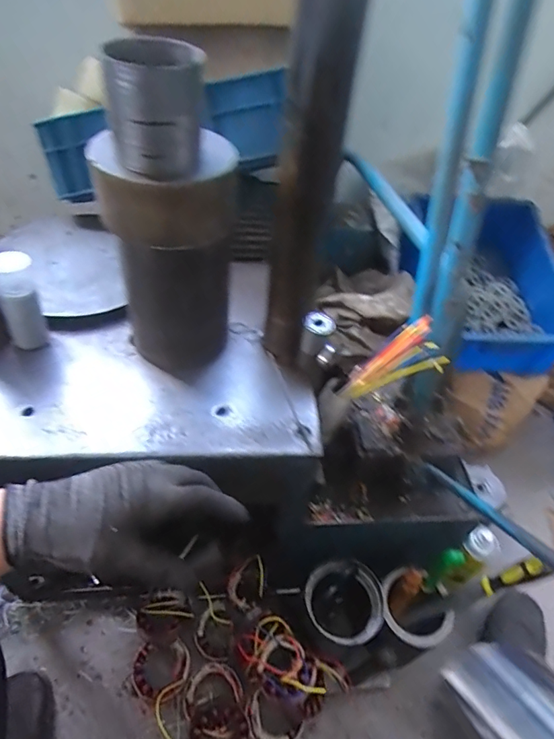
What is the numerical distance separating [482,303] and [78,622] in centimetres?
99.1

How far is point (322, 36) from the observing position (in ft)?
1.310

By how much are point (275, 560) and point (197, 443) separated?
13.57 inches

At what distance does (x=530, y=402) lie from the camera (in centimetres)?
104.8

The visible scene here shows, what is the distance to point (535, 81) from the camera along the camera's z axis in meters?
0.954

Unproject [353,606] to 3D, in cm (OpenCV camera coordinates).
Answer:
(12.1, 37.6, 75.3)

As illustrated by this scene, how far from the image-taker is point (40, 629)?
0.789 metres

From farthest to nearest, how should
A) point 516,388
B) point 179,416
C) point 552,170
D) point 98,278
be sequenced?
point 552,170 > point 516,388 > point 98,278 > point 179,416

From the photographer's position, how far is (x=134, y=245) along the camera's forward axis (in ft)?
1.594

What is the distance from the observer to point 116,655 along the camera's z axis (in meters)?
0.768

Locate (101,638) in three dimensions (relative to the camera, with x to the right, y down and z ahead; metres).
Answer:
(-0.290, 0.444, 0.783)

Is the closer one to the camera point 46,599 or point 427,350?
point 427,350

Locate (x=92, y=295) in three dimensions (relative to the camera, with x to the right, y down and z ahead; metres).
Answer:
(-0.265, -0.107, 0.680)

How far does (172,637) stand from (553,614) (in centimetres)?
69.7

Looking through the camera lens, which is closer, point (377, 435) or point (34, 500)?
point (34, 500)

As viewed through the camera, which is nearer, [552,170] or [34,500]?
[34,500]

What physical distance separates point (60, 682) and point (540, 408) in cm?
118.1

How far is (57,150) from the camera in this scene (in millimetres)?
756

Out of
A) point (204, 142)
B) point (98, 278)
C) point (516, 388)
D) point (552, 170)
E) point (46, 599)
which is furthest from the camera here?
point (552, 170)

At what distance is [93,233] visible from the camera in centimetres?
77.4

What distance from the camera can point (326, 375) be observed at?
0.679 m

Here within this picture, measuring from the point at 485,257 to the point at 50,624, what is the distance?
46.57 inches

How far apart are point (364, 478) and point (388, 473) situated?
38 mm
